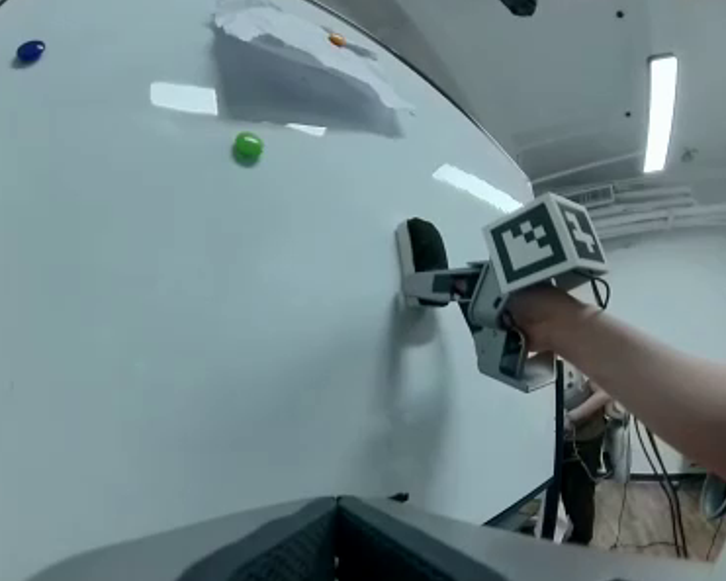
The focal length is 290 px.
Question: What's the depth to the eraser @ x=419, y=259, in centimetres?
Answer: 36.2 centimetres.

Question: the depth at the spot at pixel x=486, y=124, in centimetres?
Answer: 279.3 centimetres.

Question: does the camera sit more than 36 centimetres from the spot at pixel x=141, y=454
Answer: No.

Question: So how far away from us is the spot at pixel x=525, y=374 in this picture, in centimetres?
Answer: 26.2 centimetres.

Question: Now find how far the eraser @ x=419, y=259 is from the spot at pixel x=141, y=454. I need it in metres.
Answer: 0.343 metres.

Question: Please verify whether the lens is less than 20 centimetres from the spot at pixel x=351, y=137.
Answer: No.

